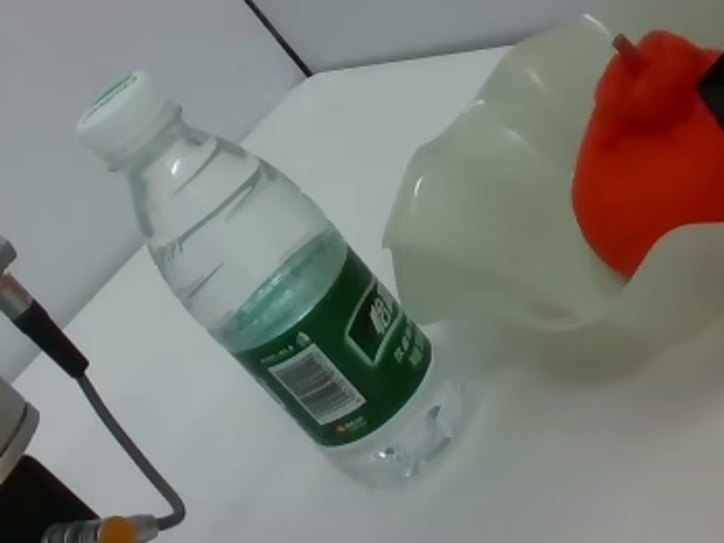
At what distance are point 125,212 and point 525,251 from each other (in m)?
0.453

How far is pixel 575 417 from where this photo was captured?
441 millimetres

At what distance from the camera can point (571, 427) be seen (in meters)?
0.438

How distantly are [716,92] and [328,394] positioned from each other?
0.624 feet

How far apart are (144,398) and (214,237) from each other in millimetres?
285

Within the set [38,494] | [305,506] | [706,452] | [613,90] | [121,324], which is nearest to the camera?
[38,494]

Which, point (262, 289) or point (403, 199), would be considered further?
point (403, 199)

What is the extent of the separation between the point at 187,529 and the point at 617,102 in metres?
0.264

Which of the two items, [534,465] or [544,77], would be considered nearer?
[534,465]

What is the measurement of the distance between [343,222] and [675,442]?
1.059 ft

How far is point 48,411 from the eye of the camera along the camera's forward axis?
76.8 cm

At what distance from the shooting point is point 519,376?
1.578ft

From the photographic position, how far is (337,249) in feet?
1.464

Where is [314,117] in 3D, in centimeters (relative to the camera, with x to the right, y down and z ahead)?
(-3.3, -10.7, 86.1)

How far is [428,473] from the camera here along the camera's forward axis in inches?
18.55

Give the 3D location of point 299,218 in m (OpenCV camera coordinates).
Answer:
(-0.022, -0.019, 0.438)

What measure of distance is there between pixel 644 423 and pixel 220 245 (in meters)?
0.152

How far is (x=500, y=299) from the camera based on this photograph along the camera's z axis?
44.8 cm

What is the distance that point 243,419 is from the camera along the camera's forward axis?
23.50 inches

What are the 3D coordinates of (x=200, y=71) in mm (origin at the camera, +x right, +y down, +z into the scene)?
(-118, -146, 910)

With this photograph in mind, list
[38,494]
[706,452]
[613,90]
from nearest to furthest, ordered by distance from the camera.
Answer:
[38,494]
[706,452]
[613,90]

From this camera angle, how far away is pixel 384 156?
2.389 ft

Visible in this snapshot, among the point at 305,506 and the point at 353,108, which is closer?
the point at 305,506
